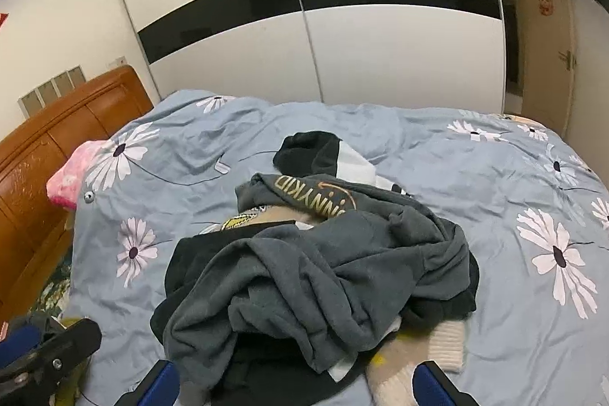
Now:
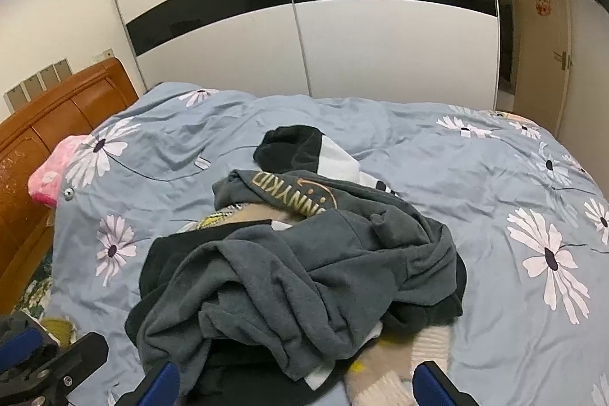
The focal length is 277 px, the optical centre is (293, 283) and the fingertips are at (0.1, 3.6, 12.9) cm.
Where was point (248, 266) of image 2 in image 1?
[278, 261]
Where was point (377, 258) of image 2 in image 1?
[396, 255]
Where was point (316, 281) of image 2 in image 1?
[339, 276]
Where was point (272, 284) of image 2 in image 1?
[300, 279]
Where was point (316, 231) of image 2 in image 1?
[338, 230]
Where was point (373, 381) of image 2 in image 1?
[393, 373]
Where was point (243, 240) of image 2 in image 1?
[271, 238]
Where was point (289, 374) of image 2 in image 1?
[314, 366]
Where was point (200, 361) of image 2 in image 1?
[226, 356]
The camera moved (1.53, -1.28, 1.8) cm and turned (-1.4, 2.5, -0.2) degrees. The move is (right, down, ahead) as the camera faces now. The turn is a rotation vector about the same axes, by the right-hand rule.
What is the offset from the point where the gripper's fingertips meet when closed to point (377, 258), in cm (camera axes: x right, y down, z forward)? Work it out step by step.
Match in image 1: (396, 255)
Lens distortion: small
Corrected for the turn = (396, 255) rotated by (1.4, -2.5, 0.2) degrees = (383, 249)
Disparity in y = 249 - 258 = -9 px, too small to triangulate
Depth: about 30.2 cm
Right of the camera: about 9.4 cm
Down from the camera: about -2.9 cm
Offset = (right, down, depth) - fingertips = (9.4, -2.9, 30.2) - (0.1, 3.6, 12.9) = (9.3, -6.5, 17.3) cm
Between the fingers? no
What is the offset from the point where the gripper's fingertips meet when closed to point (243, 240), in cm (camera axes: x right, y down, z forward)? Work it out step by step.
Match in image 1: (271, 238)
Lens distortion: small
Corrected for the turn = (271, 238) rotated by (1.4, -2.5, 0.2) degrees = (259, 231)
Disparity in x = 259 - 243 = 16 px
Pixels from centre = 259 - 293 = -34 px
Depth = (focal length * move right - pixels from centre * move ahead) / disparity = (277 * 1.53 - (-34) * 1.8) / 16 = (423.81 - (-61.2)) / 16 = 485.01 / 16 = 30.3 cm
Right of the camera: about -5.6 cm
Down from the camera: about -4.8 cm
Offset = (right, down, depth) - fingertips = (-5.6, -4.8, 30.3) - (0.1, 3.6, 12.9) = (-5.7, -8.4, 17.4) cm
Between the fingers? no
